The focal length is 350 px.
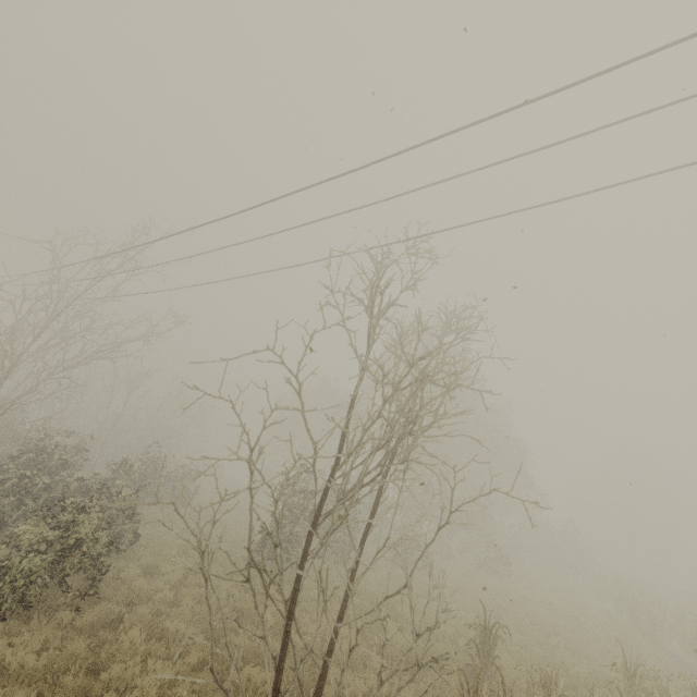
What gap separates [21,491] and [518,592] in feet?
78.2

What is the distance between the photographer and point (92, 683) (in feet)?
21.3

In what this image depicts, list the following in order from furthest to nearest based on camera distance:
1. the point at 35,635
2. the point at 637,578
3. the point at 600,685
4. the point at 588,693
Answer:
the point at 637,578 → the point at 600,685 → the point at 588,693 → the point at 35,635

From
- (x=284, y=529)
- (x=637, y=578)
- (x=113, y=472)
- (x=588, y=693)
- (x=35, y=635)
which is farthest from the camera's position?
(x=637, y=578)

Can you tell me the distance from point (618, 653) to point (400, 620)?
27.7 ft

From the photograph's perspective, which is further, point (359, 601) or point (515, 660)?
point (359, 601)

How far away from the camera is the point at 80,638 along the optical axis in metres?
6.95

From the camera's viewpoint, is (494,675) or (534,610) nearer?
(494,675)

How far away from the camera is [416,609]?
14.1m

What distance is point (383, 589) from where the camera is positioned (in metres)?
14.7

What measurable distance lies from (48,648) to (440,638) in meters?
10.5

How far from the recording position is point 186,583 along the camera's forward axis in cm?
1137

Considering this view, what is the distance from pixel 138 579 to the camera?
32.0 feet

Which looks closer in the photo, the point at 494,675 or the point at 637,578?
the point at 494,675

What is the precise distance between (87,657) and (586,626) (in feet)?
66.1

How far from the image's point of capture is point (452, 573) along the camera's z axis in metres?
20.0

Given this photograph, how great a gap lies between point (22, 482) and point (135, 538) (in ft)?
13.5

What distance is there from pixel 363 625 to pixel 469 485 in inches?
1134

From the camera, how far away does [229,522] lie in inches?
765

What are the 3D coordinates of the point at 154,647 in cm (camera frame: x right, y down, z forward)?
(-417, 641, 747)
